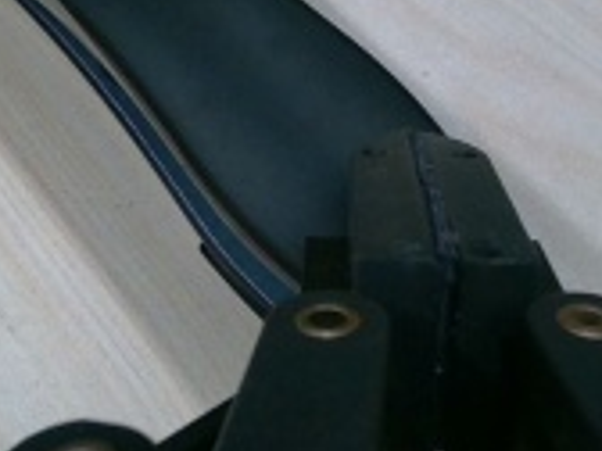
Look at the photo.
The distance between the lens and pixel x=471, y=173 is 0.10 metres.
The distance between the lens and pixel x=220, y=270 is 0.19 metres.
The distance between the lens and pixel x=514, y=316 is 0.08 metres.
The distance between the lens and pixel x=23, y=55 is 0.21 metres.
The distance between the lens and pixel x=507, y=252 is 0.08 metres.
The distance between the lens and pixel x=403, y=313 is 0.08 metres.
